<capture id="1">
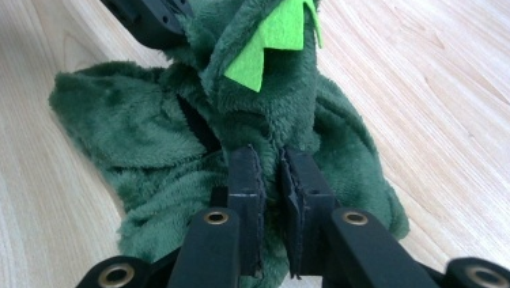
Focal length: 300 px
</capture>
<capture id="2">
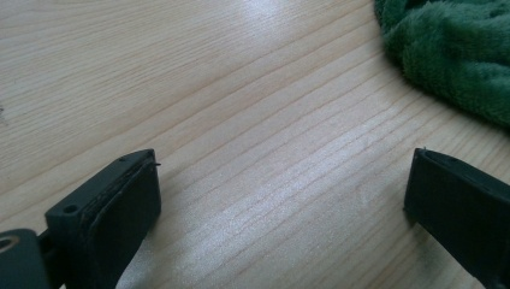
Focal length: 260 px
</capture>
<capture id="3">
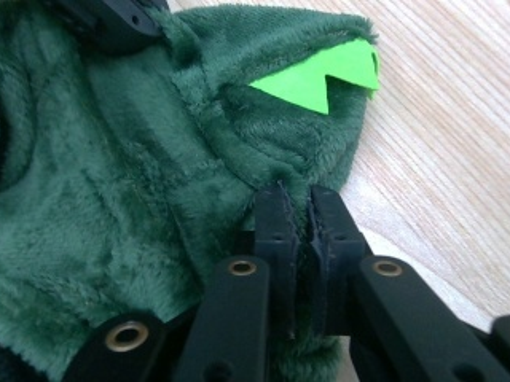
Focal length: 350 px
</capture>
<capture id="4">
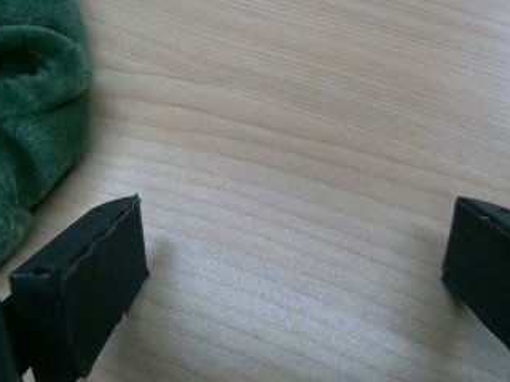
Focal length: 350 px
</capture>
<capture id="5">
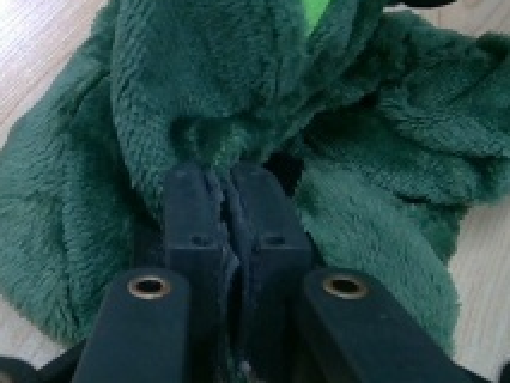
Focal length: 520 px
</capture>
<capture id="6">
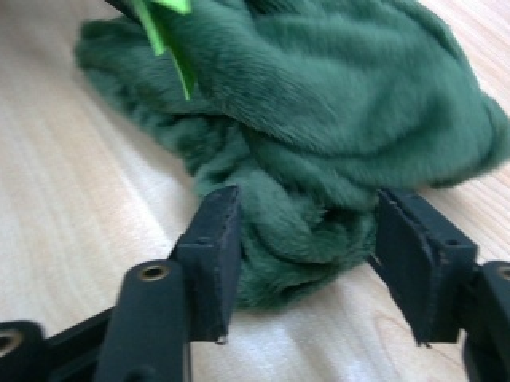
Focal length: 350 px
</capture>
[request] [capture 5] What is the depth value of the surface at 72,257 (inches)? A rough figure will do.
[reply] ~4 inches
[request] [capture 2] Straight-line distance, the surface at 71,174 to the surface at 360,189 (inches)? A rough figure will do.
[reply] ~4 inches
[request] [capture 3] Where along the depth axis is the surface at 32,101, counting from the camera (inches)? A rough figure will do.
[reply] ~4 inches
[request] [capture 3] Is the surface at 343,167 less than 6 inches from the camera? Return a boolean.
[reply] True
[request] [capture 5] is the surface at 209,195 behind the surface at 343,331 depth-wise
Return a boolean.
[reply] True
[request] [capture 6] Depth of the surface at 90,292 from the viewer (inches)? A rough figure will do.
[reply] ~5 inches
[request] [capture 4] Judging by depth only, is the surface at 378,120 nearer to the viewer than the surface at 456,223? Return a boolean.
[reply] False
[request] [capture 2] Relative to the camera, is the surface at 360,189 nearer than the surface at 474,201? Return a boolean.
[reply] False
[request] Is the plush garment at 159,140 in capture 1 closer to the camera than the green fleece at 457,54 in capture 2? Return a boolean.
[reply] False
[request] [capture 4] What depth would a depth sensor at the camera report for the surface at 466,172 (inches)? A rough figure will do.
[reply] ~4 inches
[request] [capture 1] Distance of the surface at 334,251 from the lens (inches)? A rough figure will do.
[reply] ~3 inches
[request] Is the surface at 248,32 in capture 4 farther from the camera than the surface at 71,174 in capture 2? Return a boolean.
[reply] True
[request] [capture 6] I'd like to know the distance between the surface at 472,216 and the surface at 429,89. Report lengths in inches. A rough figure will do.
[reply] ~3 inches
